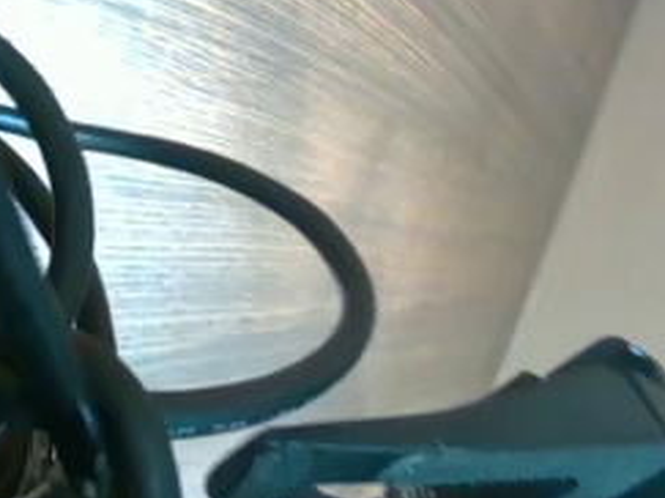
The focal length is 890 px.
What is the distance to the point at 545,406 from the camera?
0.152 metres

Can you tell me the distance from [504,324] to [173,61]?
2.241ft

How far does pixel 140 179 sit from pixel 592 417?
0.485 feet

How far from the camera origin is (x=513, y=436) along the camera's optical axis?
0.144 m

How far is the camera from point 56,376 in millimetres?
83

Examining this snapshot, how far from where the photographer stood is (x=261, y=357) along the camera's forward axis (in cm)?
38.3

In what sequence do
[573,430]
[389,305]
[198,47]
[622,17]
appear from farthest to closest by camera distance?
[622,17] > [389,305] > [198,47] > [573,430]

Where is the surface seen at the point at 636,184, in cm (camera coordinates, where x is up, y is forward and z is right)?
(6.1, 89.8, 28.2)

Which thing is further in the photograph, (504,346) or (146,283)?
(504,346)

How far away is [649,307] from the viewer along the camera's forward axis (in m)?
0.881

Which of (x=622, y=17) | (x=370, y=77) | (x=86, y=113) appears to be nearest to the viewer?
(x=86, y=113)

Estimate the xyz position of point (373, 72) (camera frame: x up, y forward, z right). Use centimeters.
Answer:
(7.4, 38.2, 1.6)

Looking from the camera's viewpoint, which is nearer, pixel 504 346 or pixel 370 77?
pixel 370 77

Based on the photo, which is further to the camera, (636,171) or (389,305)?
(636,171)

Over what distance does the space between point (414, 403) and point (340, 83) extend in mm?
362

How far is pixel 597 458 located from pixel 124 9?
153mm

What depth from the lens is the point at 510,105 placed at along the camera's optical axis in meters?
0.604

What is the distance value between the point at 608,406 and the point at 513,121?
48.5 centimetres

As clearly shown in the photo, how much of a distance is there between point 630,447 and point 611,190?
2.580 feet

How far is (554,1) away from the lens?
0.616 meters

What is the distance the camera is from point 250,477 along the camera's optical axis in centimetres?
12.6

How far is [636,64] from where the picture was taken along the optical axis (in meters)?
0.908

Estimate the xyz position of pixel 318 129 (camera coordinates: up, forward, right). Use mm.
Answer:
(47, 355, -7)
